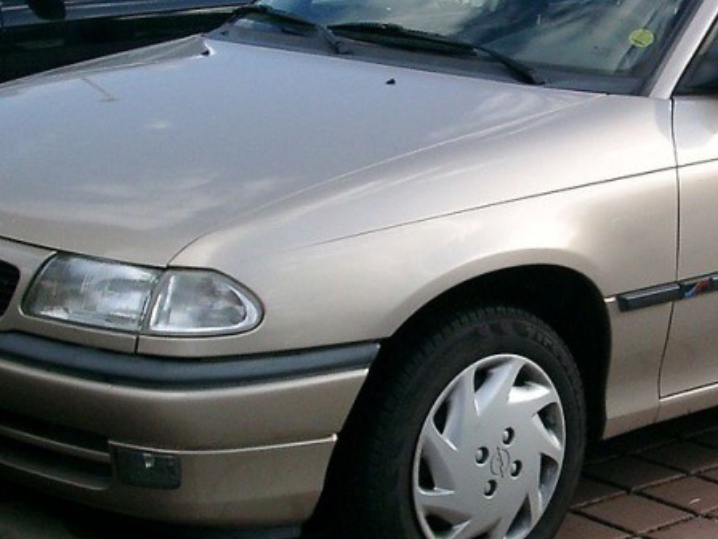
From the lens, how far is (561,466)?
14.5 ft

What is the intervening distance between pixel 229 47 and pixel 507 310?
1462 millimetres

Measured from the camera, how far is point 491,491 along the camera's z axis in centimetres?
428

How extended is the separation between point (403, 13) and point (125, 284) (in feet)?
5.23

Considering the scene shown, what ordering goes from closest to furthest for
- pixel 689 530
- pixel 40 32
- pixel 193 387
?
pixel 193 387
pixel 689 530
pixel 40 32

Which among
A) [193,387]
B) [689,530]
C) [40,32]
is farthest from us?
[40,32]

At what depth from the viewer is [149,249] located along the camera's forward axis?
3.92m

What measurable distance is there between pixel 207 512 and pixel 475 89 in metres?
1.34

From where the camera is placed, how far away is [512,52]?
4.89 m

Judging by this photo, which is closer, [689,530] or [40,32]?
[689,530]

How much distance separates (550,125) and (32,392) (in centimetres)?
136

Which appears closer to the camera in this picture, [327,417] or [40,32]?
[327,417]

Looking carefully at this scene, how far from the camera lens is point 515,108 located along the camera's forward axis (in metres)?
4.55

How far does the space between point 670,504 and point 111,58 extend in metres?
2.01

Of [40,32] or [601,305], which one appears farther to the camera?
[40,32]

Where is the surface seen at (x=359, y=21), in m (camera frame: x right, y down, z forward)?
(0.00, -0.69, 5.27)

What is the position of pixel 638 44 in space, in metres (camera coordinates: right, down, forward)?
(0.72, -0.58, 4.80)

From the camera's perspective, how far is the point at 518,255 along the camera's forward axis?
4.21 m

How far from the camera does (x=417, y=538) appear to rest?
4.18 m

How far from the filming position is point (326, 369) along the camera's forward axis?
3.94 m

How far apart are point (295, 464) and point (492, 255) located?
637 millimetres

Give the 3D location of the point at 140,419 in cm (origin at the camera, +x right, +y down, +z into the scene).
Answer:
(-44, 30, 388)

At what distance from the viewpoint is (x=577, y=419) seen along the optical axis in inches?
176
